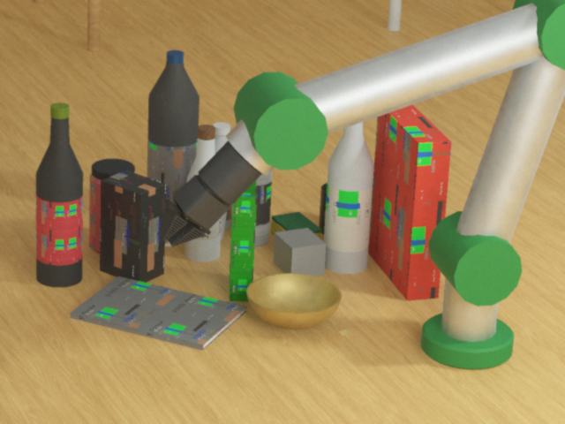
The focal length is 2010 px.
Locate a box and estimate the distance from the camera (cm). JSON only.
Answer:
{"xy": [243, 244], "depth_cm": 323.1}

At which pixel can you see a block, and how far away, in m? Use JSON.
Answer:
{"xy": [299, 252], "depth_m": 3.344}

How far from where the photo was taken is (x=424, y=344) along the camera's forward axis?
122.74 inches

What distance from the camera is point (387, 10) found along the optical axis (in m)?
4.823

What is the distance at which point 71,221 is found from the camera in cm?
325.1

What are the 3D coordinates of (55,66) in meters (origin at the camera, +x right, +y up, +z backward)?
(-0.488, 0.312, -4.322)

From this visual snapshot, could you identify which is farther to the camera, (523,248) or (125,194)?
(523,248)

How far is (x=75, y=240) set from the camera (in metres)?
3.269

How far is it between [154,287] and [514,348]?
1.942 feet

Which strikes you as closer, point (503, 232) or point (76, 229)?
point (503, 232)

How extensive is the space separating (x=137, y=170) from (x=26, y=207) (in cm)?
27.4

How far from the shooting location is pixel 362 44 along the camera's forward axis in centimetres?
456.4

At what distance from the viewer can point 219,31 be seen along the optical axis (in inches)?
181.37

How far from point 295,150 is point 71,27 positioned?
1823 mm

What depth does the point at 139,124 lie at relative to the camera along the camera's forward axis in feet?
13.164

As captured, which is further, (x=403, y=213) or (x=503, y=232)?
(x=403, y=213)

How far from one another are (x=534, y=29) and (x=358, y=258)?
62.5 cm

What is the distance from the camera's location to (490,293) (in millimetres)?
3046

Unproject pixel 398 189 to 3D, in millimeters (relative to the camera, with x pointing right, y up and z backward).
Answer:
(190, 37, -3301)
